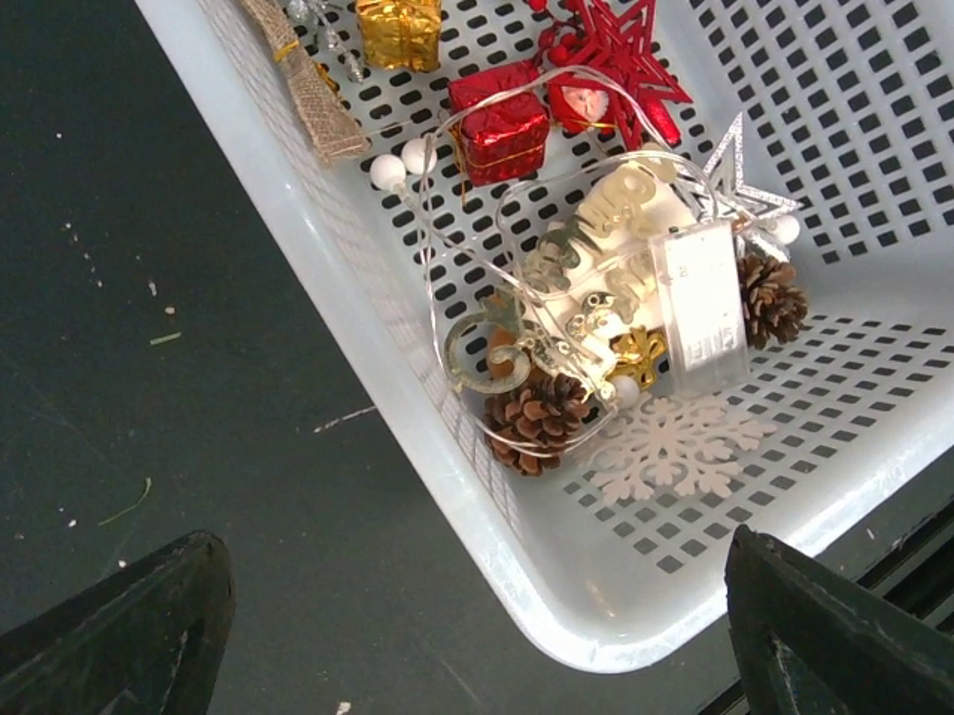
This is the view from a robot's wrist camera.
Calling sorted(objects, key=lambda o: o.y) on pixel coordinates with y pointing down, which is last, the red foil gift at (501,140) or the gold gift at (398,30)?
the red foil gift

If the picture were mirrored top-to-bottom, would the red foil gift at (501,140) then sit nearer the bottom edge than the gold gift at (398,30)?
no

